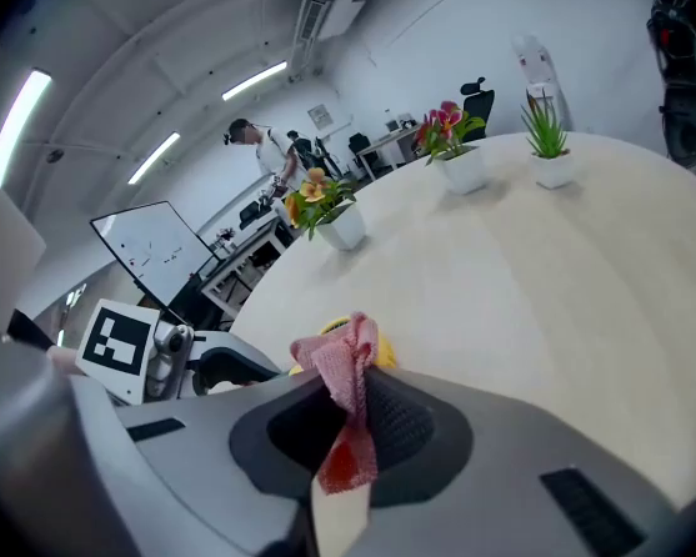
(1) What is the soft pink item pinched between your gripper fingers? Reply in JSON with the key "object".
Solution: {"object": "cloth"}
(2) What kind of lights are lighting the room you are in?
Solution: The room is lit by long, bright tube-style lights on the ceiling.
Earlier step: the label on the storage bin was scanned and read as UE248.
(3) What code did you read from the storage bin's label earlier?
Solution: UE248
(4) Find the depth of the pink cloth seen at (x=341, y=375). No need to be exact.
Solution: 0.09 m.
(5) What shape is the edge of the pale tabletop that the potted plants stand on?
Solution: The tabletop's edge is curved, as if the table were round.
